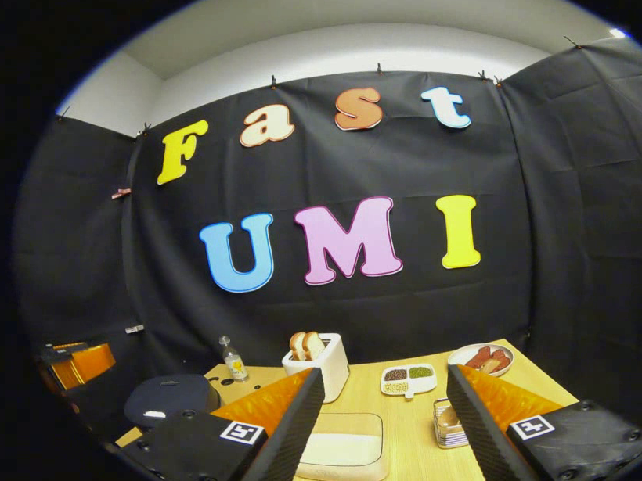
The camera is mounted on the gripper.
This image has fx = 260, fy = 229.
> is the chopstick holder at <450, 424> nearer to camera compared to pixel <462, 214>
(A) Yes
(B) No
A
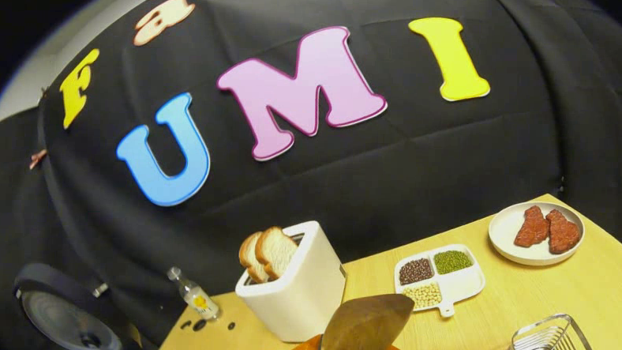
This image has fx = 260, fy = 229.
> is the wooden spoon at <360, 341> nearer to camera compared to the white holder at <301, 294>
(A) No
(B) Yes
B
